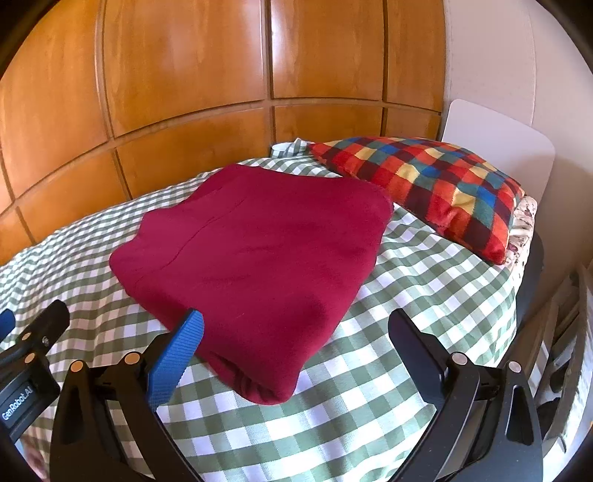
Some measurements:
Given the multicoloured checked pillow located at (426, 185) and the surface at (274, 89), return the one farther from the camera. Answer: the surface at (274, 89)
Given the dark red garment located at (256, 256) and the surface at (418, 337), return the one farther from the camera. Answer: the dark red garment located at (256, 256)
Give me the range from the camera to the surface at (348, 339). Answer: 172 mm
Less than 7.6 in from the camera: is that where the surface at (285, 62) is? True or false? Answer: false
